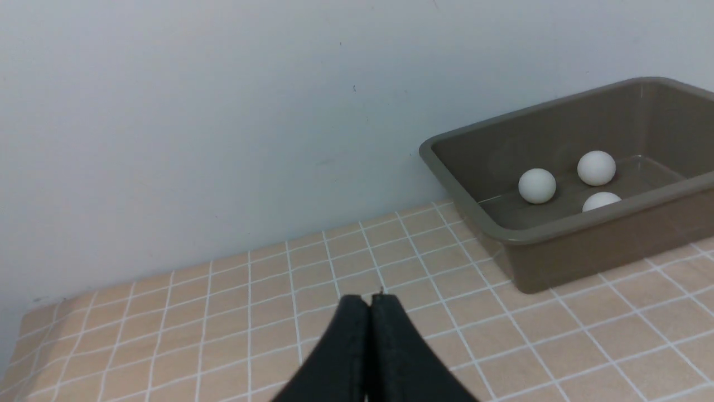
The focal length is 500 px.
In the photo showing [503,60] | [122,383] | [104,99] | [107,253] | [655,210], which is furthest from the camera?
[107,253]

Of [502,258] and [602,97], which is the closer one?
[502,258]

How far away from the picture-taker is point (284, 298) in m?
0.535

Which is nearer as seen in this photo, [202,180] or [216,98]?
[216,98]

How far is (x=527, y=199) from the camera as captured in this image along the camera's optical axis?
1.882 ft

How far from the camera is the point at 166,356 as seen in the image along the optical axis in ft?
1.624

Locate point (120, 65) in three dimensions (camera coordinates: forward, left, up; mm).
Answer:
(507, 239, 142)

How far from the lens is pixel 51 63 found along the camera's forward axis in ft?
1.628

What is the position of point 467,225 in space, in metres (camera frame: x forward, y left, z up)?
(0.578, -0.124, -0.021)

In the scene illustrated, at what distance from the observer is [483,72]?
1.874 feet

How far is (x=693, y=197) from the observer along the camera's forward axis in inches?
16.66

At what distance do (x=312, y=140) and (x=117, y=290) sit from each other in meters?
0.299

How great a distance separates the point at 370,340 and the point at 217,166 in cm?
51.4

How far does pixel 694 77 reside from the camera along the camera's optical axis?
617mm

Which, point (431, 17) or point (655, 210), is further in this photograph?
point (431, 17)

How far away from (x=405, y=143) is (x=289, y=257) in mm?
193

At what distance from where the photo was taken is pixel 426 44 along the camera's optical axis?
1.790 feet

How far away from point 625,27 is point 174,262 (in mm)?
599

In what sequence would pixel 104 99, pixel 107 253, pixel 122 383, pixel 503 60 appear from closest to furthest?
pixel 122 383 < pixel 104 99 < pixel 503 60 < pixel 107 253

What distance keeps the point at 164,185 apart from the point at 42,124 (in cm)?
13.3

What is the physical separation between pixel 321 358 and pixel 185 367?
1.444ft

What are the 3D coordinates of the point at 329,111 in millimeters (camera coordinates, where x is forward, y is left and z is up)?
(565, 33, 108)

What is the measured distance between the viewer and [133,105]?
52.8cm
